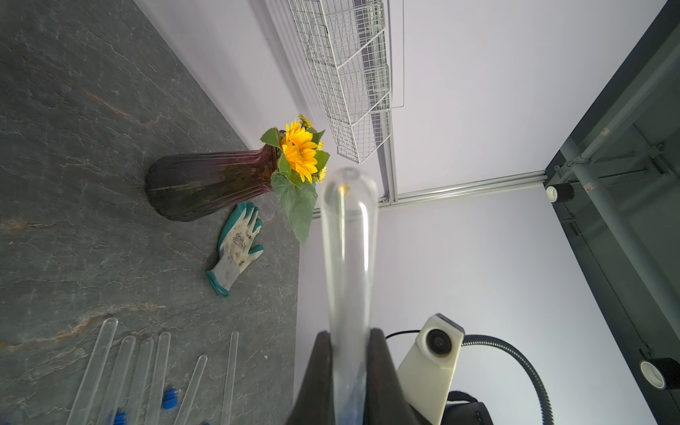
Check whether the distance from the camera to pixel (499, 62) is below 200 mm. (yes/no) no
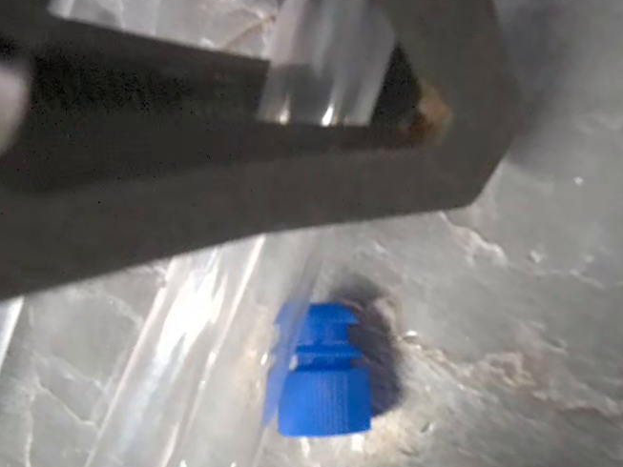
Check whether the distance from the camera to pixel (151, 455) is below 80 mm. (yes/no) no
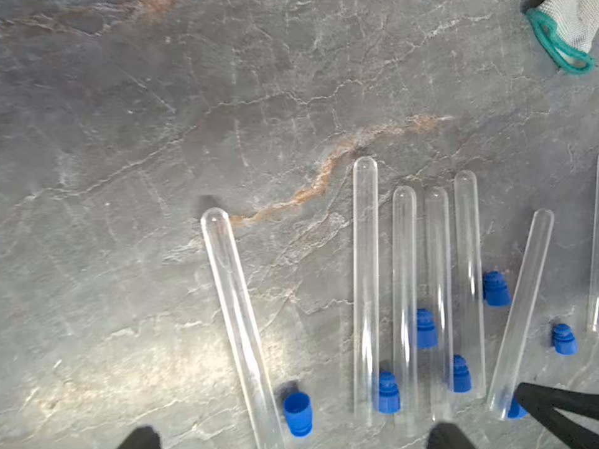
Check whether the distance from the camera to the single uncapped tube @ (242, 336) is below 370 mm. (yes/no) yes
